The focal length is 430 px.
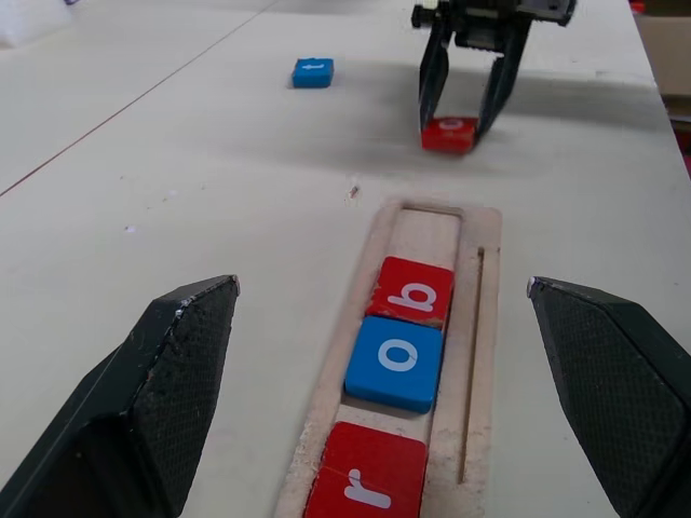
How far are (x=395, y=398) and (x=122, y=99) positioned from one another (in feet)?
1.050

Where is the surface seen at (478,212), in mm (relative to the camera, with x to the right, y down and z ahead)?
(68, -25, 219)

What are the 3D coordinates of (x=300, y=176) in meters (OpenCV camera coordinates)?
(-0.027, -0.050, 0.252)

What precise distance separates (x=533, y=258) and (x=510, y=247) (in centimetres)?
1.2

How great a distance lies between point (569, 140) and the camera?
270 millimetres

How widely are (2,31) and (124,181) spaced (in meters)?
0.298

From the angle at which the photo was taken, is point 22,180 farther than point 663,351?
Yes

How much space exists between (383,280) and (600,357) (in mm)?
111

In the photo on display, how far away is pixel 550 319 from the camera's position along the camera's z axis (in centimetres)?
9.4

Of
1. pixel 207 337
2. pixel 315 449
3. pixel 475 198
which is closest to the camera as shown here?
pixel 207 337

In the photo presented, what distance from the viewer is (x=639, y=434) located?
0.065 m

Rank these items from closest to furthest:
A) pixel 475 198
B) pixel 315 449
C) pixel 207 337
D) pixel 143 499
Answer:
pixel 143 499 → pixel 207 337 → pixel 315 449 → pixel 475 198

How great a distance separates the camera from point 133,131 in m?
0.295

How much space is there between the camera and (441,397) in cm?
14.8

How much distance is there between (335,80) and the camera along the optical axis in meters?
0.346

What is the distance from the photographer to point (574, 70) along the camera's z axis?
1.142 ft

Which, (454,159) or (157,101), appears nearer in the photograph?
(454,159)

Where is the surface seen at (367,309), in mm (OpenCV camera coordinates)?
(9, 19, 171)

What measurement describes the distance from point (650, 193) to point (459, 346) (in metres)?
0.156

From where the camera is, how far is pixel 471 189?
238 millimetres

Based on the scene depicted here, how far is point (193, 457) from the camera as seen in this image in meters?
0.075

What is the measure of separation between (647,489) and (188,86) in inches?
14.81

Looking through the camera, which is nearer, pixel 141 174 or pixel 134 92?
pixel 141 174
